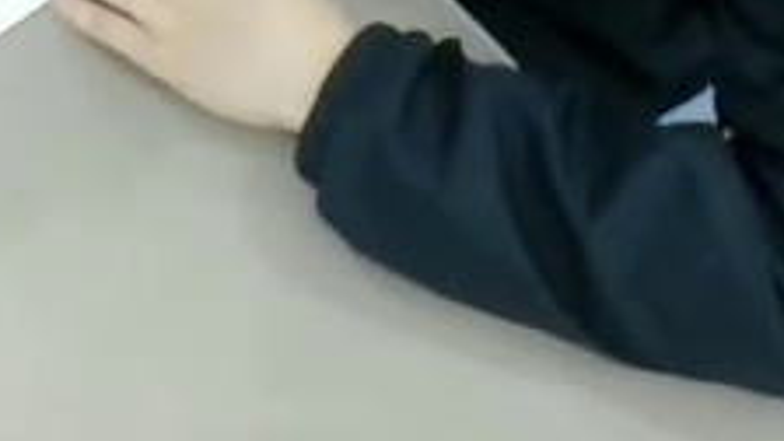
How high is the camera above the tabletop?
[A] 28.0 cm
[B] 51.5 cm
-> [B]
